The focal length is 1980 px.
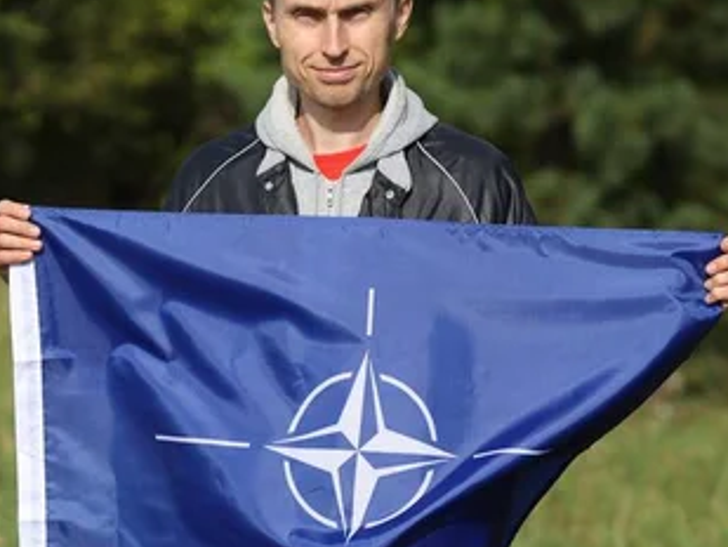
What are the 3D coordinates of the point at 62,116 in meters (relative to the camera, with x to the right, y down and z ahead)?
(-3.63, -1.89, 23.87)

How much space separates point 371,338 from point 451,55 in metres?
7.84

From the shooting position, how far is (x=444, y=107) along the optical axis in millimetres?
10739

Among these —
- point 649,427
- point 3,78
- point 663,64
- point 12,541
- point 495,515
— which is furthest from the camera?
point 3,78

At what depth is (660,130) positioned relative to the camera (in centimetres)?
1081

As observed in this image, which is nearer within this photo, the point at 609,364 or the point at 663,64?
the point at 609,364

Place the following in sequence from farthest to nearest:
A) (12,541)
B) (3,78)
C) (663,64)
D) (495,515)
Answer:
1. (3,78)
2. (663,64)
3. (12,541)
4. (495,515)

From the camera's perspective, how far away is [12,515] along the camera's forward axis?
260 inches

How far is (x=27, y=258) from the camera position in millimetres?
3145

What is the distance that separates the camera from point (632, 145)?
1067 centimetres

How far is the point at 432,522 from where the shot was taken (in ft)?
9.57

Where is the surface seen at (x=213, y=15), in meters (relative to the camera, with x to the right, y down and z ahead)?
(-1.76, -3.01, 23.14)

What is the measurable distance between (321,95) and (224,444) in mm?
545

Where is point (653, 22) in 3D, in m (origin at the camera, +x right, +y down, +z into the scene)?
(1.65, -1.43, 11.29)

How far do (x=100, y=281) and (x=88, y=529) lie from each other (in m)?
0.39

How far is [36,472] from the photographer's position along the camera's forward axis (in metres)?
3.14

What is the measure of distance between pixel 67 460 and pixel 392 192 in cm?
67

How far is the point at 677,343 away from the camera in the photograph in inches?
119

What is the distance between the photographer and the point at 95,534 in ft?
10.2

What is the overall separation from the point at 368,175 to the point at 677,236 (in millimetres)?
479

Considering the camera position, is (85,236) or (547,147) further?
(547,147)

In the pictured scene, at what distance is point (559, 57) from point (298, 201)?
27.0 feet
